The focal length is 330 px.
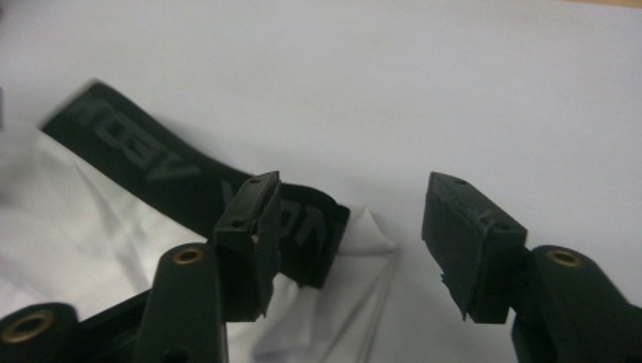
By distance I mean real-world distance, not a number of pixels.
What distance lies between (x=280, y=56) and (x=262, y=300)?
198mm

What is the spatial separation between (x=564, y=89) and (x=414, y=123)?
0.304 feet

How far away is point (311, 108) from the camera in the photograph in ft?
0.677

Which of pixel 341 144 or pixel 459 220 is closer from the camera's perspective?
pixel 459 220

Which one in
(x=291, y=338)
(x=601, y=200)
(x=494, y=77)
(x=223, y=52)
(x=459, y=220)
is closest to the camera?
(x=459, y=220)

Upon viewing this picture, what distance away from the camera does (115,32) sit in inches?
10.68

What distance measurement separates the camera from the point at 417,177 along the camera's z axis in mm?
173

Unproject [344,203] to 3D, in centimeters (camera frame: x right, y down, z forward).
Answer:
(1.2, 1.2, 16.9)

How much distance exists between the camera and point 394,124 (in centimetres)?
19.3

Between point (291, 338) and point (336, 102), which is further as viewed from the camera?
point (336, 102)

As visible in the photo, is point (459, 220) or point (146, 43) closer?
point (459, 220)

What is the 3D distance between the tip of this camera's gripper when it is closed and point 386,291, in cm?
5.6

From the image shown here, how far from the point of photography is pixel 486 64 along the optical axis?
211 mm

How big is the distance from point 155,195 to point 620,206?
220 mm

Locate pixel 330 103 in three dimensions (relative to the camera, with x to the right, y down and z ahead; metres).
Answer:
(0.006, -0.049, 0.207)

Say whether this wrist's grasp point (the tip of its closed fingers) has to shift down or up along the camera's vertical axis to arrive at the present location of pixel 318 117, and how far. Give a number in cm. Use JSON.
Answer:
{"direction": "up", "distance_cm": 4.6}

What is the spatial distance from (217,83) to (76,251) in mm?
130

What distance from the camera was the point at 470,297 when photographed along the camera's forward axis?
0.074 metres

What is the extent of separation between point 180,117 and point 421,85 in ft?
0.511

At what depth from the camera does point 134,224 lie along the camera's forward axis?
16.9 cm

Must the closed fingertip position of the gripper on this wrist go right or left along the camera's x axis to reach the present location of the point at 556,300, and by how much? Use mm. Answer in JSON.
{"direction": "right", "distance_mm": 32}

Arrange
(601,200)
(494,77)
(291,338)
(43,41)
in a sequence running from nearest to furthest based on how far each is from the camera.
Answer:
(291,338) < (601,200) < (494,77) < (43,41)

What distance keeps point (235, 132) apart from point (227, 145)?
0.035 ft

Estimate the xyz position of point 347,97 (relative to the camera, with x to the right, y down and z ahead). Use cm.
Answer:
(1.7, -5.3, 20.8)

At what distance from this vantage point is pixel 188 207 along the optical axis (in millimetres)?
155

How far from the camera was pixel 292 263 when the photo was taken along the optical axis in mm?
144

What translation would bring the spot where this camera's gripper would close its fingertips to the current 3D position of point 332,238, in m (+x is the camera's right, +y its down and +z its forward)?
(-0.004, 0.019, 0.036)
